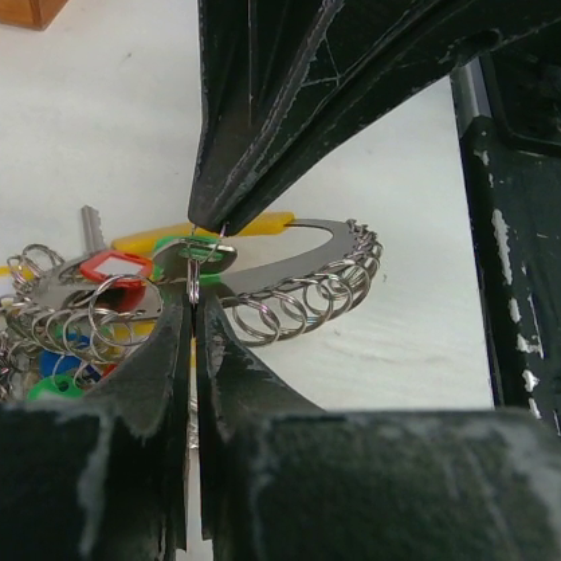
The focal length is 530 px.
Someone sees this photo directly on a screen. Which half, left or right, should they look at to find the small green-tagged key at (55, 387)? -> left
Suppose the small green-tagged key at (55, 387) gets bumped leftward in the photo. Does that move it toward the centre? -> no
